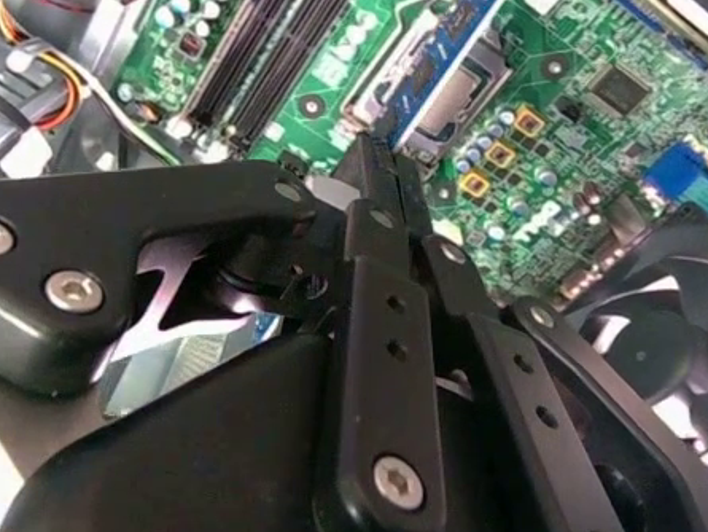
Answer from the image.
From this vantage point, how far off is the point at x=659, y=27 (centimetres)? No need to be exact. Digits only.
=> 25
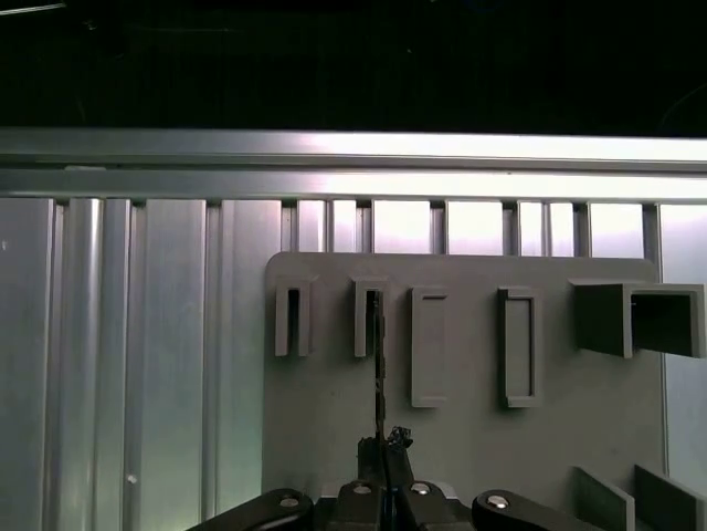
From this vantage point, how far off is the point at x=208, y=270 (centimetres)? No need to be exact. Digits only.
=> 23
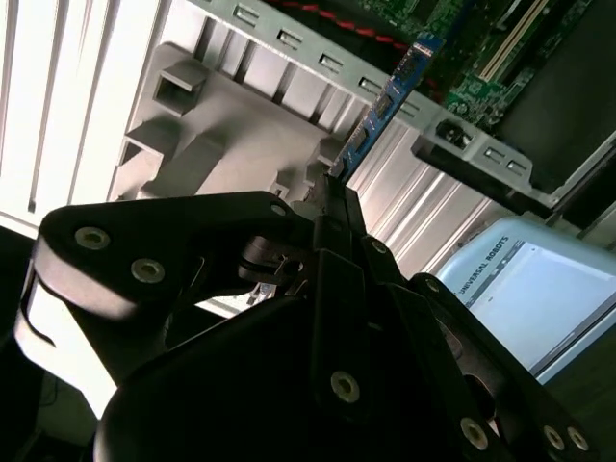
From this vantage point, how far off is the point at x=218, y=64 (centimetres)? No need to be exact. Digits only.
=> 34
